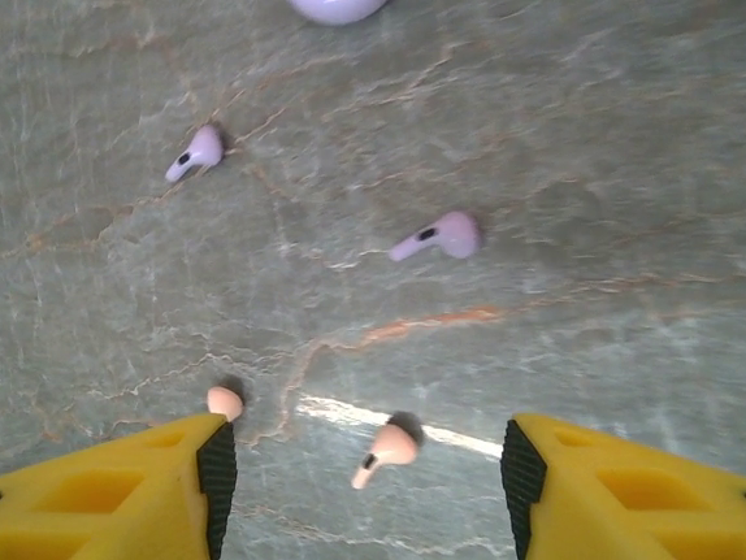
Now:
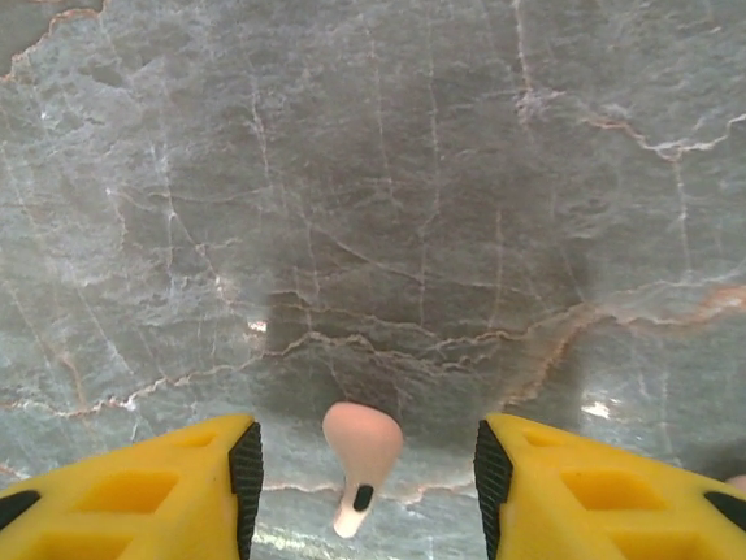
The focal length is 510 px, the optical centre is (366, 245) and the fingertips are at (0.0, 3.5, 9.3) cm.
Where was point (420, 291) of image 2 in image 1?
[249, 333]
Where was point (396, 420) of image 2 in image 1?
[242, 398]
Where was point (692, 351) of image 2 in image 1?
[361, 362]
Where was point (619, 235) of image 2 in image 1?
[324, 306]
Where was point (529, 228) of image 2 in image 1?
[289, 303]
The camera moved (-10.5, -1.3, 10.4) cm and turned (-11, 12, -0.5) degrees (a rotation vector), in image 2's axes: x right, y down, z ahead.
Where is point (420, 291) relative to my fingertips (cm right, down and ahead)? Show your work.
Same point in image 1: (249, 333)
Lens distortion: small
With the camera's turn undone = (249, 333) rotated by (11, -12, 0.5) degrees = (131, 235)
Disparity in x = 131 − 420 = -289 px
Pixels from centre = 131 − 366 = -235 px
Depth = (focal length × move right − pixels from centre × move ahead) / disparity = (510 × (-10.5) − (-235) × 10.4) / (-289) = (-5355 − (-2444)) / (-289) = -2911 / (-289) = 10.1 cm
Right of the camera = (x − centre x) × depth / focal length = (420 − 366) × 10.1 / 510 = 1.1 cm
Down from the camera = (y − centre y) × depth / focal length = (291 − 245) × 10.1 / 510 = 0.9 cm
Offset = (right, down, depth) − fingertips = (1.1, 0.9, 10.1) − (0.0, 3.5, 9.3) = (1.1, -2.6, 0.8) cm
Is that point where the fingertips would close? no
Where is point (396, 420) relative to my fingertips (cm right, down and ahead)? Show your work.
Same point in image 1: (242, 398)
Lens distortion: small
With the camera's turn undone = (242, 398) rotated by (11, -12, 0.5) degrees = (127, 301)
Disparity in x = 127 − 396 = -269 px
Pixels from centre = 127 − 366 = -239 px
Depth = (focal length × move right − pixels from centre × move ahead) / disparity = (510 × (-10.5) − (-239) × 10.4) / (-269) = (-5355 − (-2485.6)) / (-269) = -2869.4 / (-269) = 10.7 cm
Right of the camera = (x − centre x) × depth / focal length = (396 − 366) × 10.7 / 510 = 0.6 cm
Down from the camera = (y − centre y) × depth / focal length = (420 − 245) × 10.7 / 510 = 3.7 cm
Offset = (right, down, depth) − fingertips = (0.6, 3.7, 10.7) − (0.0, 3.5, 9.3) = (0.6, 0.2, 1.4) cm
Is that point where the fingertips would close? maybe
